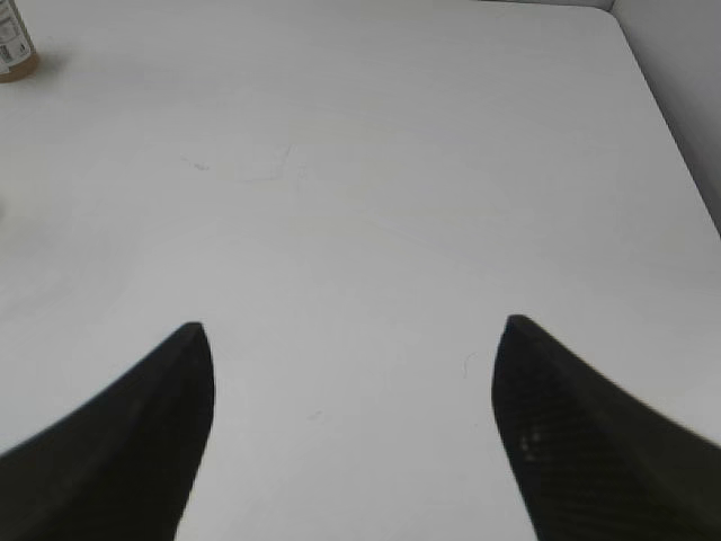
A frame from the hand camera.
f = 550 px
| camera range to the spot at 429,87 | 51.6 cm |
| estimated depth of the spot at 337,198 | 42.9 cm |
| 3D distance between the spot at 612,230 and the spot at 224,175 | 30.3 cm |
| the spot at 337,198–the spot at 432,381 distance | 16.1 cm |
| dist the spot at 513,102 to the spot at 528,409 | 44.9 cm |
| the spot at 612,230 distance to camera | 42.3 cm |
